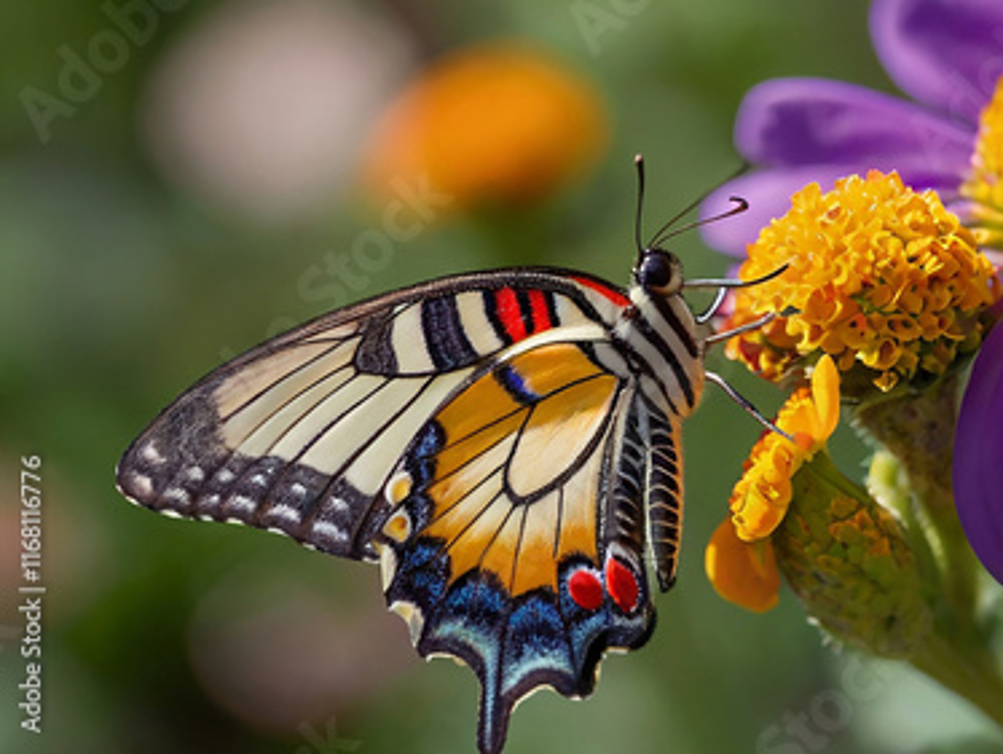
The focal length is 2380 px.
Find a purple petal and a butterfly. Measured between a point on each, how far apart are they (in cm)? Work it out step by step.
Purple petal: at (998, 438), depth ≈ 19.3 cm
Butterfly: at (465, 460), depth ≈ 23.5 cm
Offset across the image ≈ 4.7 cm
Depth offset = 23.5 - 19.3 = 4.2 cm
Distance = sqrt(offset across the image^2 + depth offset^2) = sqrt(4.7^2 + 4.2^2) = 6.3 cm
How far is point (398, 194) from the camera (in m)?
0.344
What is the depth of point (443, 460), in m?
0.234
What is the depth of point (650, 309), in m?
0.231
